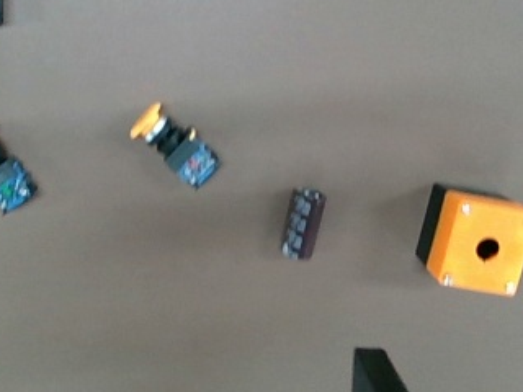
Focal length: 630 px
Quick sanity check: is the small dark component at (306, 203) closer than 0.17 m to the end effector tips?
no
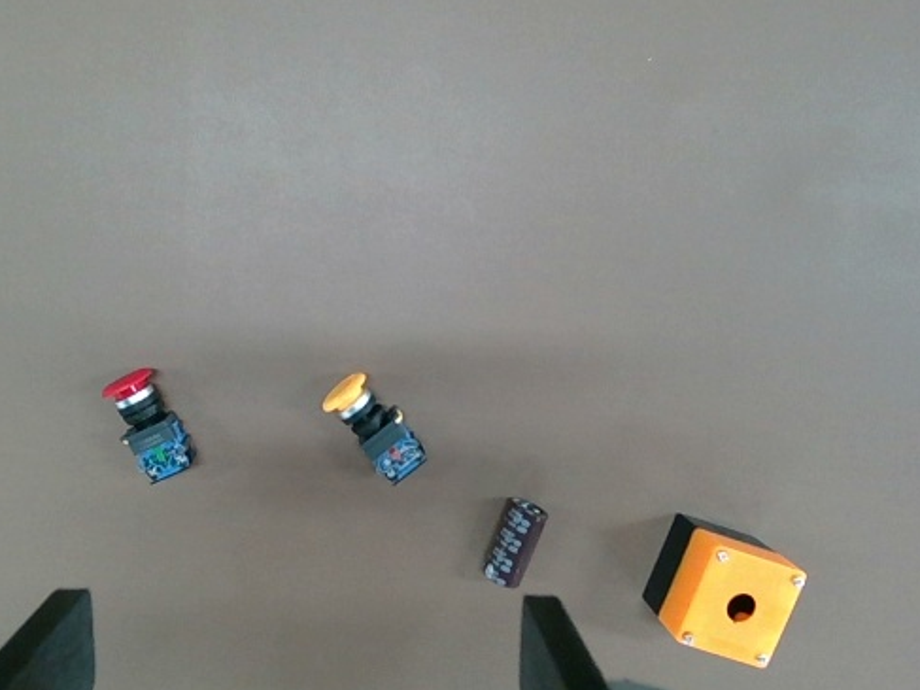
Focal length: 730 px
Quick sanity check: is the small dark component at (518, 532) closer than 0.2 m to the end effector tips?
no
